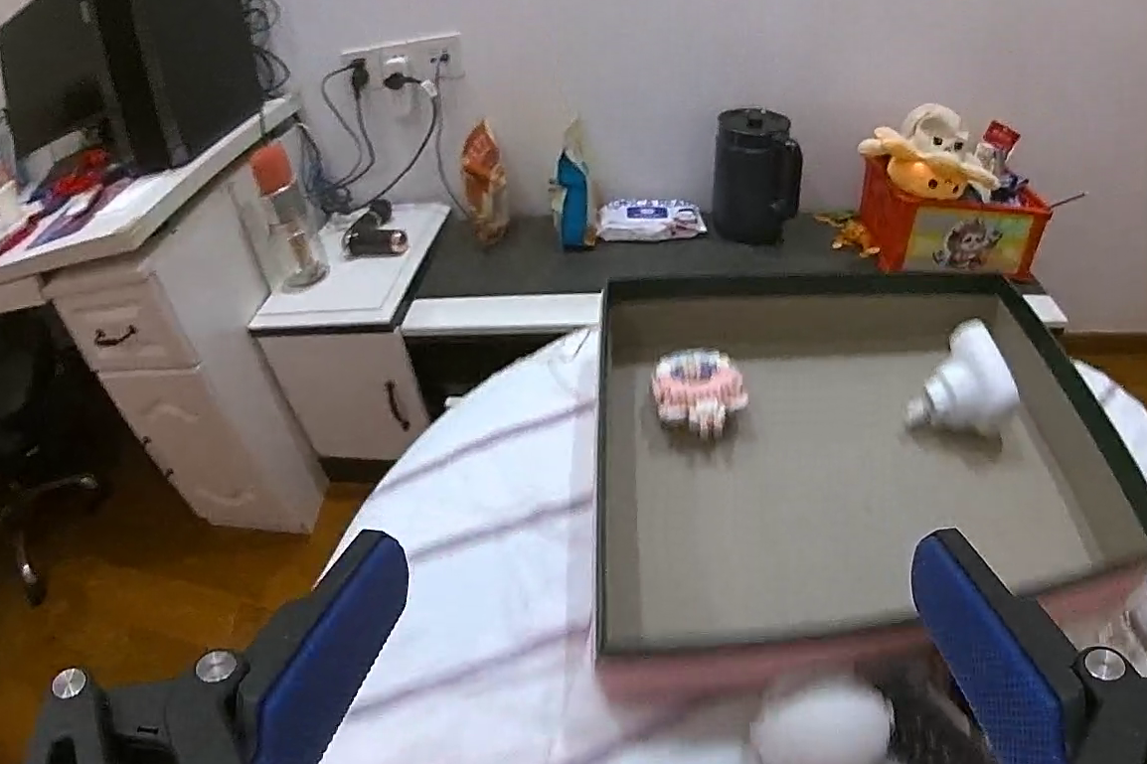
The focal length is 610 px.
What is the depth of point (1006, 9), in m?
0.925
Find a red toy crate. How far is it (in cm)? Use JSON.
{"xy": [969, 235], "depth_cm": 99.2}
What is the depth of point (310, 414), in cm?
106.5
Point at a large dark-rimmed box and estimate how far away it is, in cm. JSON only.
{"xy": [754, 554], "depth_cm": 29.2}
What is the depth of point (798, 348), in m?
0.407
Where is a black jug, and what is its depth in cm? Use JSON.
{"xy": [754, 151], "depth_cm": 99.9}
